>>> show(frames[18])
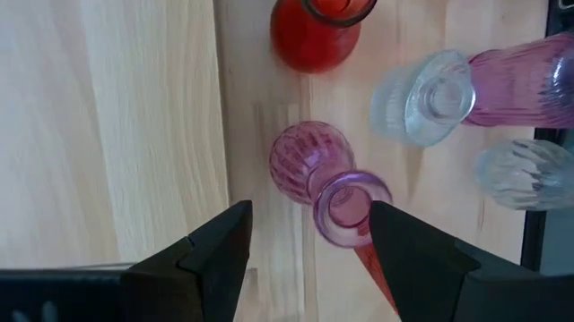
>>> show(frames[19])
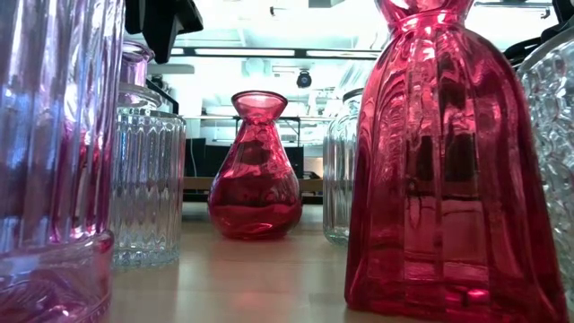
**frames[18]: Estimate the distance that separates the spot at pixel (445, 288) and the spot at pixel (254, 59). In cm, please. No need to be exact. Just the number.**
22

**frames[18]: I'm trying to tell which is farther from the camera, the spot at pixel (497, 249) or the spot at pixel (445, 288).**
spot at pixel (497, 249)

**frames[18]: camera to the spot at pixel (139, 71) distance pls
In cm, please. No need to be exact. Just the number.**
20

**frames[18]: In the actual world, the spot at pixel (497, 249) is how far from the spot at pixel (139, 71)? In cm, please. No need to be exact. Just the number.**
37

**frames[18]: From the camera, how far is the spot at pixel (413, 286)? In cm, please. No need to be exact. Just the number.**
8

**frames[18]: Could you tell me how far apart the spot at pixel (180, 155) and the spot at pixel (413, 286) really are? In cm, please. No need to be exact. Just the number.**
18

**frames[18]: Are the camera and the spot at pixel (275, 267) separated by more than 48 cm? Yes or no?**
No.

